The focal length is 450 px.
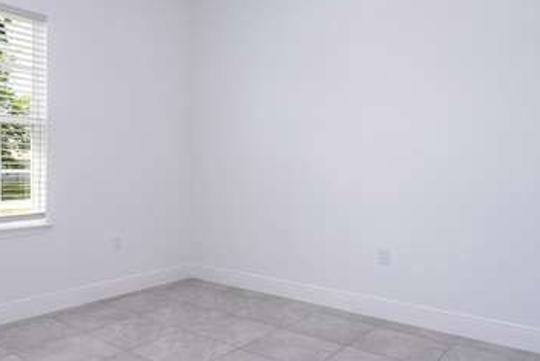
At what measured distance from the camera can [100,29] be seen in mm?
3535

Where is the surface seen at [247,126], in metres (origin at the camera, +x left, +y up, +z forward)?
(0.22, 0.50, 4.10)

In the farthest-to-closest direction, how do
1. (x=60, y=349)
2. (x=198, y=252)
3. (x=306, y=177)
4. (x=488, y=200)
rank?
(x=198, y=252)
(x=306, y=177)
(x=488, y=200)
(x=60, y=349)

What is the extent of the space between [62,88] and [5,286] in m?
1.52

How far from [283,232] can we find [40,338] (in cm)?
204

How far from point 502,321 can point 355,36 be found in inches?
85.0

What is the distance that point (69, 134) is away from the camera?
333 cm

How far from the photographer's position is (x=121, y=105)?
3736mm

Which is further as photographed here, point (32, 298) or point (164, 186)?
point (164, 186)

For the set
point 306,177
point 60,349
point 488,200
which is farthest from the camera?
point 306,177

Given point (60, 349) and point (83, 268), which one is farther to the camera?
point (83, 268)

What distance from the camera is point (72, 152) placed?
11.0 feet

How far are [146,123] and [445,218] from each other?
2.54m

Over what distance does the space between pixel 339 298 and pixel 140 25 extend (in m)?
2.89

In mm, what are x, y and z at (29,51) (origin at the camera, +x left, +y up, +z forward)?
(1795, 965, 3075)

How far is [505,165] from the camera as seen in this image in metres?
3.00

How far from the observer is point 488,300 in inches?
121

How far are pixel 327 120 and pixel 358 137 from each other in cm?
29

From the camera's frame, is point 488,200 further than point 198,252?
No

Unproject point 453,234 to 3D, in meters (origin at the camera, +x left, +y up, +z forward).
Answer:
(-1.17, -0.34, 3.17)

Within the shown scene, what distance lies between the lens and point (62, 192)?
3284 millimetres

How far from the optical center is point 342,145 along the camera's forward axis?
3.58 m

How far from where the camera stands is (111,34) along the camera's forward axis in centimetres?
362
